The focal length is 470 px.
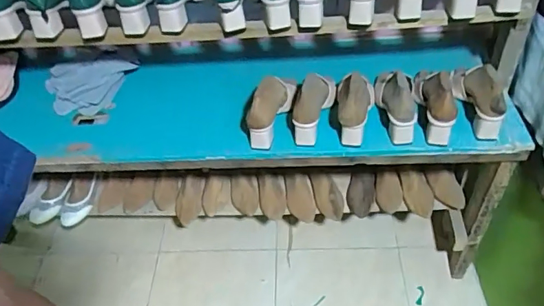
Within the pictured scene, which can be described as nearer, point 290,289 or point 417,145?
point 417,145

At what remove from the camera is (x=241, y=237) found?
1.675 metres

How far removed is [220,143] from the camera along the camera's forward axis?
1.090 m

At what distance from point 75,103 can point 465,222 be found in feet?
3.625

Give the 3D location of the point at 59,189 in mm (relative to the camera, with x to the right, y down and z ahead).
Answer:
(-677, 115, 1514)

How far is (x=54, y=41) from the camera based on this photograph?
3.252 feet

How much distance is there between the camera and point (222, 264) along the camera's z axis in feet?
5.337

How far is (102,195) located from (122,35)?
2.117ft

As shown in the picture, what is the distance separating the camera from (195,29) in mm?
1018

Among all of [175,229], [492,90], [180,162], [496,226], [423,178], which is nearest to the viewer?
[492,90]

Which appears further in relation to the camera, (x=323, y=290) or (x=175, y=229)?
(x=175, y=229)

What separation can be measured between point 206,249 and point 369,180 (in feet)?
2.023

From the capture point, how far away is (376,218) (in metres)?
1.714

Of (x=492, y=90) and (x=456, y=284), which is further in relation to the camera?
(x=456, y=284)

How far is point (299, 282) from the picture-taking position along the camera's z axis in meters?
1.556

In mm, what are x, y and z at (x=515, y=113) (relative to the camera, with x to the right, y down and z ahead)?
(604, -98, 1178)

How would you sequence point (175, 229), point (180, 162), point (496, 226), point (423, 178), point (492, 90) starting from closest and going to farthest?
point (492, 90), point (180, 162), point (496, 226), point (423, 178), point (175, 229)

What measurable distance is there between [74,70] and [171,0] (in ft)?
1.599

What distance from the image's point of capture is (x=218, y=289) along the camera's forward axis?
1.582 metres

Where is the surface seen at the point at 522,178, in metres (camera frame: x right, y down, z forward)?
(0.631, 0.063, 1.193)

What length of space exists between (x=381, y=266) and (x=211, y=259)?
0.582 metres

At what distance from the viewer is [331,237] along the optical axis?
167.4 centimetres

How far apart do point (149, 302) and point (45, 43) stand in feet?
3.017
